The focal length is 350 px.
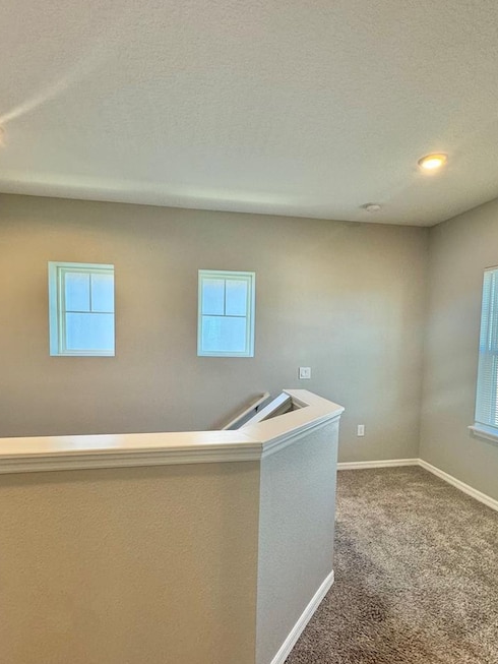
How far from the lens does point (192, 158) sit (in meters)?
2.45

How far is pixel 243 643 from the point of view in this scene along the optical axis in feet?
3.93

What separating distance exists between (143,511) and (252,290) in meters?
2.69

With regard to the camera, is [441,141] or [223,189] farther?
[223,189]

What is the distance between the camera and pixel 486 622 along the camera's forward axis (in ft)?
5.30

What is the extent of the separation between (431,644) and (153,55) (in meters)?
2.88

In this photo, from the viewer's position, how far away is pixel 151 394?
11.1ft

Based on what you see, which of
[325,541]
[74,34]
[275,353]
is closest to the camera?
[74,34]

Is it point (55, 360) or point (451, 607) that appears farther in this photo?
point (55, 360)

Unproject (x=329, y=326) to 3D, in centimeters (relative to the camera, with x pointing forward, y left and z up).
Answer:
(369, -85, 4)

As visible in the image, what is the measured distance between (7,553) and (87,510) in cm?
26

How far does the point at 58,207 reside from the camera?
3267 millimetres

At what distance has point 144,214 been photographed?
340 cm

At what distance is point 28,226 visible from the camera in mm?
3220

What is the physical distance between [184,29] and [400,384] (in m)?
3.50

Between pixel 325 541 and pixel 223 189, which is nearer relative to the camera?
pixel 325 541

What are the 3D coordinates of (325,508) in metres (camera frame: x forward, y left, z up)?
(1.74, -0.40, -0.92)

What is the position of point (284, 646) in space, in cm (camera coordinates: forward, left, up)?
(140, -15, -136)

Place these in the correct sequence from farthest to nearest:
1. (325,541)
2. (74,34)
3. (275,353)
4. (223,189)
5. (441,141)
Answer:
(275,353)
(223,189)
(441,141)
(325,541)
(74,34)

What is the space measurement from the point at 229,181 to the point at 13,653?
2.88 metres

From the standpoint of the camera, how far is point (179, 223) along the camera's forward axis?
3.46m

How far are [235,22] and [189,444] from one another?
61.6 inches

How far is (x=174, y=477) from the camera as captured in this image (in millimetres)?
1137
